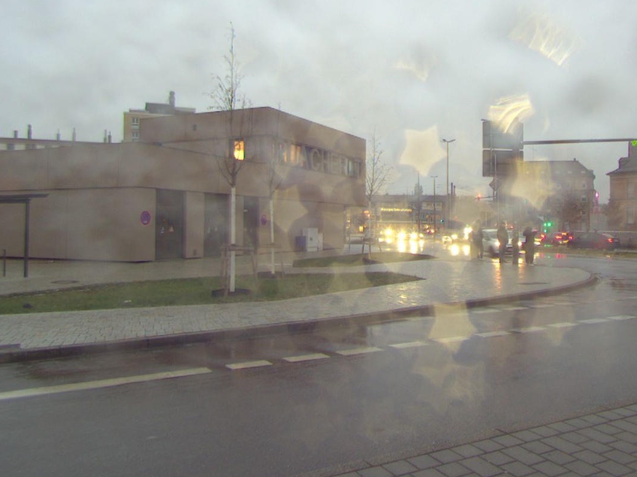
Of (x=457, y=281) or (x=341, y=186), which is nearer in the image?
(x=457, y=281)

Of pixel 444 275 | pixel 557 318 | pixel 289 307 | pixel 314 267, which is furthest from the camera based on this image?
pixel 314 267

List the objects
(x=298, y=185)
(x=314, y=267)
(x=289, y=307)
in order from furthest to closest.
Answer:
(x=298, y=185)
(x=314, y=267)
(x=289, y=307)

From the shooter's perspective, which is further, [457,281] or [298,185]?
[298,185]

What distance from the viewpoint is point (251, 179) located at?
30261mm

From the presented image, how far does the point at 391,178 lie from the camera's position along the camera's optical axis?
25.9 meters

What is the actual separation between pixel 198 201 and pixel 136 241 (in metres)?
3.93

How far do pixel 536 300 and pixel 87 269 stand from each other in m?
14.8

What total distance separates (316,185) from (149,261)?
1459cm

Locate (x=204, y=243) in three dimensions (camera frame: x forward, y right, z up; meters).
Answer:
(27.82, -5.29, -0.19)

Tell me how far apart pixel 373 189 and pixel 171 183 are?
8600mm

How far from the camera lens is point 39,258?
23.8m

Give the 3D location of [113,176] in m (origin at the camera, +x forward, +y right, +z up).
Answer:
(23.72, -8.03, 2.37)

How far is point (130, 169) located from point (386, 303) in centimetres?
1611

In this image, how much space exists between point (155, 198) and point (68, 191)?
13.4 ft

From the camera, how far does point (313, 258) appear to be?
84.3ft

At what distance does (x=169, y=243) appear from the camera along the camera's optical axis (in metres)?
24.0

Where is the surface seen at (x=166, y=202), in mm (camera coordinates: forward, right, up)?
(23977, -6041, 1398)

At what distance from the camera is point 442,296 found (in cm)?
1118

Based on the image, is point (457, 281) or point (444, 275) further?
point (444, 275)

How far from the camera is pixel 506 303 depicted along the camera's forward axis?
10655 millimetres

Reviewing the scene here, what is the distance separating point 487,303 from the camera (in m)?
10.6

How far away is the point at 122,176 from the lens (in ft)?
77.2
